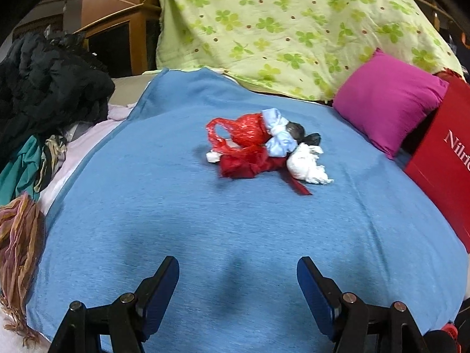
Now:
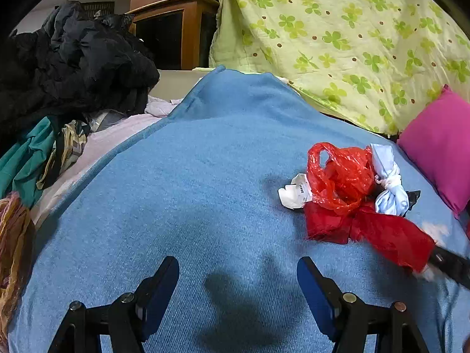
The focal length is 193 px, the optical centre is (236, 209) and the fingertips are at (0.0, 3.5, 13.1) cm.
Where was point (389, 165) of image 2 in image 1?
[272, 120]
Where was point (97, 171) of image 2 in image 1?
[80, 171]
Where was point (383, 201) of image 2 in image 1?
[269, 143]
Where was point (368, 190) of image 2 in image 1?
[259, 139]
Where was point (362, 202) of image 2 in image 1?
[258, 147]
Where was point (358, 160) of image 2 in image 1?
[246, 122]
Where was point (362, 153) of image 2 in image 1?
[253, 117]
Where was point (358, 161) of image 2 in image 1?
[246, 123]
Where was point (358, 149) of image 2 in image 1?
[250, 115]
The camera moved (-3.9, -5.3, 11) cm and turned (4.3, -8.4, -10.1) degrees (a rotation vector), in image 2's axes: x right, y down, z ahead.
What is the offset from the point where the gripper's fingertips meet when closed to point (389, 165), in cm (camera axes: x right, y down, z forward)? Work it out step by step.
Match in image 1: (272, 120)
Lens distortion: too large to triangulate
Depth by eye ≈ 13.9 cm
Right of the camera ≈ 14.7 cm
Down from the camera ≈ -4.2 cm
From the fingertips = (right, down, depth) - fingertips = (14.7, -4.2, 13.9) - (0.0, 3.5, 13.1) = (14.7, -7.7, 0.8) cm
Between the fingers? no
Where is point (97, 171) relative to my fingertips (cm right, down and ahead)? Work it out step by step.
Match in image 1: (80, 171)
Lens distortion: too large to triangulate
Depth by eye ≈ 22.4 cm
Right of the camera ≈ -20.4 cm
Down from the camera ≈ -5.6 cm
From the fingertips = (right, down, depth) - fingertips = (-20.4, -5.6, 22.4) - (0.0, 3.5, 13.1) = (-20.4, -9.1, 9.3) cm
Between the fingers? no
